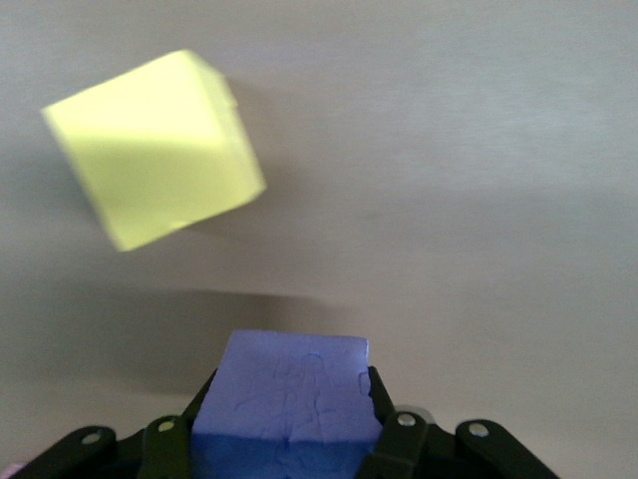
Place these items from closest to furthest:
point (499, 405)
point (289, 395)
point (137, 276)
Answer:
1. point (289, 395)
2. point (137, 276)
3. point (499, 405)

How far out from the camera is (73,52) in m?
0.196

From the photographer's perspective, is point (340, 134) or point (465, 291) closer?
point (340, 134)

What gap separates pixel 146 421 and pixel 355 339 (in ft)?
0.575

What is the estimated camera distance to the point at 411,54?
0.647 feet

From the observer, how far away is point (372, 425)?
0.367ft

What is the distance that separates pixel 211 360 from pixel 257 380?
0.395 feet

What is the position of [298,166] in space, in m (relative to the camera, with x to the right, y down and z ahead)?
(-0.012, -0.041, 0.210)

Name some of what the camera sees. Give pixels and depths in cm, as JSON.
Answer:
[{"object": "purple block", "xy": [284, 390], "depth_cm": 12.5}]

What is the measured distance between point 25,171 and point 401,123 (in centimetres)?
20.7

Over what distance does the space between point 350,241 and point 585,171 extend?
0.136 m

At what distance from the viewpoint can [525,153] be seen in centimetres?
20.9

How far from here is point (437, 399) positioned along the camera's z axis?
0.805 ft

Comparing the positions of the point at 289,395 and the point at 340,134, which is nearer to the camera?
the point at 289,395

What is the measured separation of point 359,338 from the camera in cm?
15.6

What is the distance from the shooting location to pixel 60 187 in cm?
21.2

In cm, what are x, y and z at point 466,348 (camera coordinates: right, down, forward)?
(8.9, 6.6, 23.7)

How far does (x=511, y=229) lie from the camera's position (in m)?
0.219
